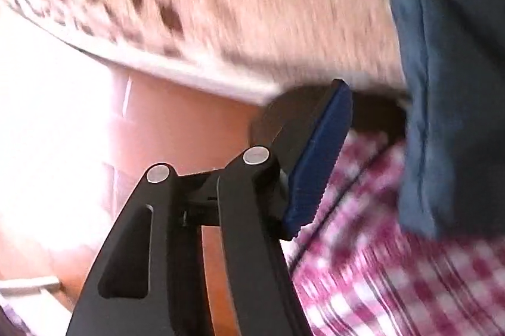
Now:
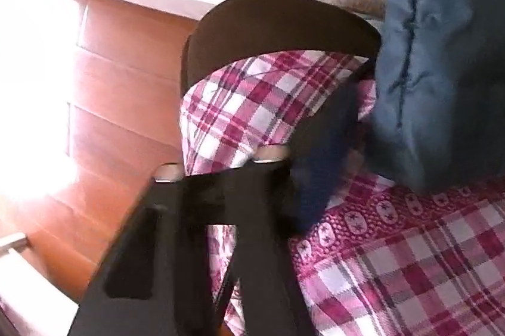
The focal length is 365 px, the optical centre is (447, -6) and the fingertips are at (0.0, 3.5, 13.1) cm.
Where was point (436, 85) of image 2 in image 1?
[442, 172]
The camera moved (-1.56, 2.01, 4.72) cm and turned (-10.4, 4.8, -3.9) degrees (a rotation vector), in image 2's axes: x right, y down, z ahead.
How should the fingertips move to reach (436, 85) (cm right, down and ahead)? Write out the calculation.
In image 1: (442, 172)
Lens distortion: too large to triangulate
Estimated depth ~ 9.7 cm
Right of the camera = (x - centre x) * depth / focal length = (436 - 447) * 9.7 / 365 = -0.3 cm
Down from the camera = (y - centre y) * depth / focal length = (85 - (-6)) * 9.7 / 365 = 2.4 cm
From the fingertips = (right, down, depth) - fingertips = (-0.3, 2.4, 9.7) - (0.0, 3.5, 13.1) = (-0.3, -1.1, -3.4) cm
Between the fingers? no
